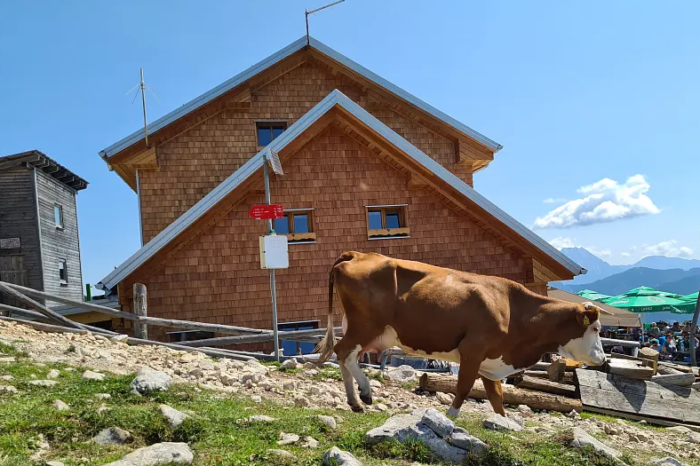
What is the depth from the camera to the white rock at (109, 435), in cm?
541.4
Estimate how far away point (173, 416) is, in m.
5.801
